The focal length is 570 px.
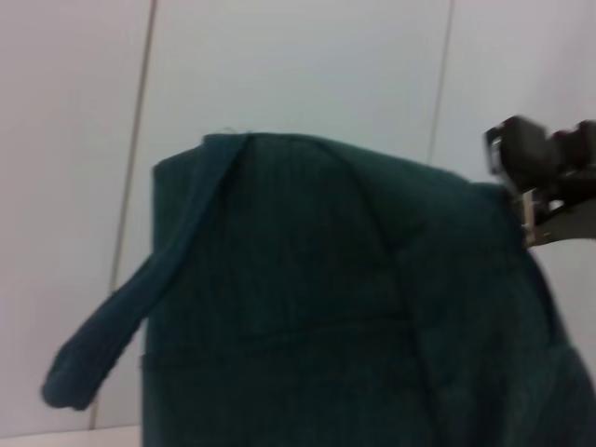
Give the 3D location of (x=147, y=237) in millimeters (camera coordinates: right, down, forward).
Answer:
(-120, 9, 471)

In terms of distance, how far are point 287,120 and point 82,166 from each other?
19.9 centimetres

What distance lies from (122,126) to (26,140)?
7.2 cm

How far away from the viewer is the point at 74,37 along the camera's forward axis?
1.401 ft

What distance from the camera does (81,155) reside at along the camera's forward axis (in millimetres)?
436

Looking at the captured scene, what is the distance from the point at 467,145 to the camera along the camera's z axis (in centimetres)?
71.4

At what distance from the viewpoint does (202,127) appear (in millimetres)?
494

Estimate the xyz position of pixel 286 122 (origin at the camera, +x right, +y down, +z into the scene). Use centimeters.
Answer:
(-0.6, -10.0, 54.6)

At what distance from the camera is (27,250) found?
417mm

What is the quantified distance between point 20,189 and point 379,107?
1.217 ft

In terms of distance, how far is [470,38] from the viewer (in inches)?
27.70

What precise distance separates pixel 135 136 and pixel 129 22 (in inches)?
3.48

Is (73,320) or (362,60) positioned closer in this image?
(73,320)

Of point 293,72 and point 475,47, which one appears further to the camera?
point 475,47

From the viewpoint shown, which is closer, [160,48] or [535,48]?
[160,48]

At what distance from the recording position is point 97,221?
0.446 meters

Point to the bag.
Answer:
(354,308)

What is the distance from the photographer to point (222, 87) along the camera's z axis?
1.648ft
